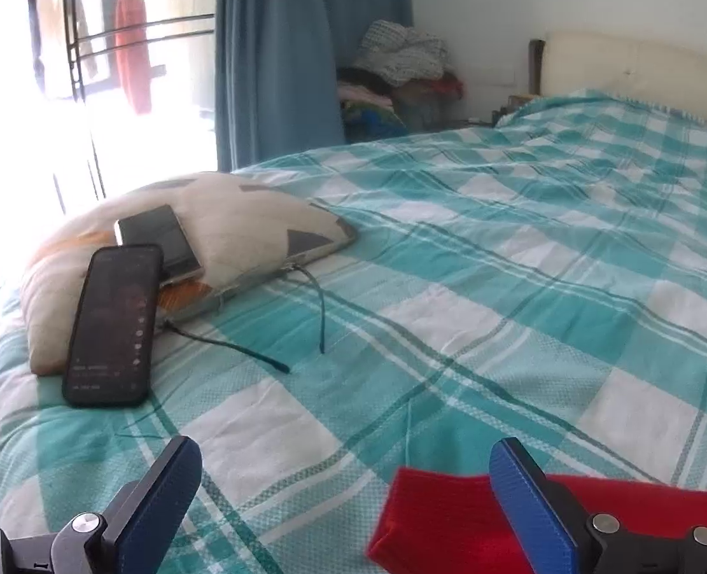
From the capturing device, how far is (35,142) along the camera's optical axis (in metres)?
1.904

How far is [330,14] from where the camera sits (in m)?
1.632

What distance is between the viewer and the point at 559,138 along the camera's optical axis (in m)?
1.095

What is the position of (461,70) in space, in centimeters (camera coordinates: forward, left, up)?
(185.9, -58.6, 119.1)

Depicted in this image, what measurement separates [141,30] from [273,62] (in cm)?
75.3

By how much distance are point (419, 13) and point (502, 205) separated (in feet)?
6.735

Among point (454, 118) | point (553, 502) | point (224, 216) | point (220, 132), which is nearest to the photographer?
point (553, 502)

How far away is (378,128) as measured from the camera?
1.770 m

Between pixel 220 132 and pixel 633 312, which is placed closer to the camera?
pixel 633 312

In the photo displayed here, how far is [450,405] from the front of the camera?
0.225 metres

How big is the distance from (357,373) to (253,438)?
8.3cm

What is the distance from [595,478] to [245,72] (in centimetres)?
171.7

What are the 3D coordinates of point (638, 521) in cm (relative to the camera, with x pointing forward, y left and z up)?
(13.0, -14.4, -11.0)

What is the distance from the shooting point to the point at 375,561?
13.8 cm

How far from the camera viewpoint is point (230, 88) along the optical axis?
1468mm

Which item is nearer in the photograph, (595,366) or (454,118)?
(595,366)

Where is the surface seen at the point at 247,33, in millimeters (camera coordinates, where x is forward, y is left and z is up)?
(1367, 428, 1084)

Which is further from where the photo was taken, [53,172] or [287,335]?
[53,172]

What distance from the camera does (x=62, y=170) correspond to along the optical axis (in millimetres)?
2112

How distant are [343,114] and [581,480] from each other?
1.814 meters

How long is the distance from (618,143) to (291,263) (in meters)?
1.176

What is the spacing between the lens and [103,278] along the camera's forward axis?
1.000ft

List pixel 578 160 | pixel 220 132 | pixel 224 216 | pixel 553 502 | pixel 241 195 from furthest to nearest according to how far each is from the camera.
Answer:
pixel 220 132
pixel 578 160
pixel 241 195
pixel 224 216
pixel 553 502
